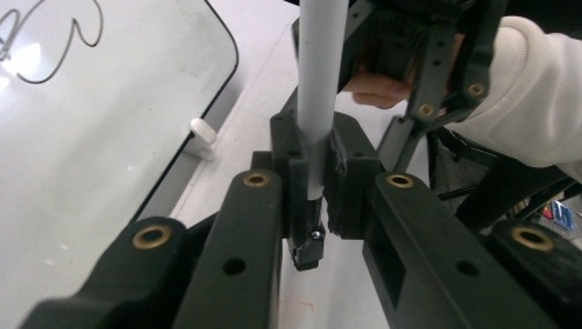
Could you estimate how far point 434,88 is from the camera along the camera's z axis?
0.457ft

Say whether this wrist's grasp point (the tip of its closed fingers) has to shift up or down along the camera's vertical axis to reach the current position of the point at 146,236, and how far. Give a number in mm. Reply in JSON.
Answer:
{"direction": "down", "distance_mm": 20}

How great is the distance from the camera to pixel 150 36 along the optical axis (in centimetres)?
20.7

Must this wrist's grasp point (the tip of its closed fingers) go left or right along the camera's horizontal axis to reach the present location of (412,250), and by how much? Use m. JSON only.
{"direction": "right", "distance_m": 0.020}

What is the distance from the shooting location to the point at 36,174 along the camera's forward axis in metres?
0.139

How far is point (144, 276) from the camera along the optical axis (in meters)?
0.054

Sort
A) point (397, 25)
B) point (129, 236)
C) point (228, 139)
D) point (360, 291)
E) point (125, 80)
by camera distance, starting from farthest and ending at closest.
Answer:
point (228, 139) → point (360, 291) → point (125, 80) → point (397, 25) → point (129, 236)

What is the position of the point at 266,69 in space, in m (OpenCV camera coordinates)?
(-0.028, -0.110, 0.343)

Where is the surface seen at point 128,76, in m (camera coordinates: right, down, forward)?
(-0.103, -0.056, 0.187)

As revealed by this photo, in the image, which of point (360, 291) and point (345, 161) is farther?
point (360, 291)

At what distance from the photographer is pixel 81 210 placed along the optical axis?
15.1 cm

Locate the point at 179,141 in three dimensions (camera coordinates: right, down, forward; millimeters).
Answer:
(-78, -16, 208)

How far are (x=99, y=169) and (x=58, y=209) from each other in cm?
2.8

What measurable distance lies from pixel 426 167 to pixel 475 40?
0.600 ft

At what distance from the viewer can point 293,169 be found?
8.8 cm

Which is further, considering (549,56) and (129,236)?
(549,56)

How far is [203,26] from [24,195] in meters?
0.182

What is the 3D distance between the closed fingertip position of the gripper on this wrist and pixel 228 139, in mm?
171

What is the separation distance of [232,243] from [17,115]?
145 mm

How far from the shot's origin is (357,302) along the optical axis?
0.687 ft

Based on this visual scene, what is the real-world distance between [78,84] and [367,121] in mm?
268

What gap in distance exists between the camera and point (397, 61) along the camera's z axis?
0.180 meters

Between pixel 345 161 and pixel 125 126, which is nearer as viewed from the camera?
pixel 345 161

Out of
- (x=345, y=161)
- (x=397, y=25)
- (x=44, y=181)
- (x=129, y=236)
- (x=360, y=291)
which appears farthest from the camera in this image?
(x=360, y=291)

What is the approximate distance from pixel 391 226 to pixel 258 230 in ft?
0.103

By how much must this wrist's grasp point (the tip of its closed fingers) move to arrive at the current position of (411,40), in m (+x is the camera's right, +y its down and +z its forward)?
(0.061, -0.063, 0.054)

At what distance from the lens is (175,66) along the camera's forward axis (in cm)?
21.9
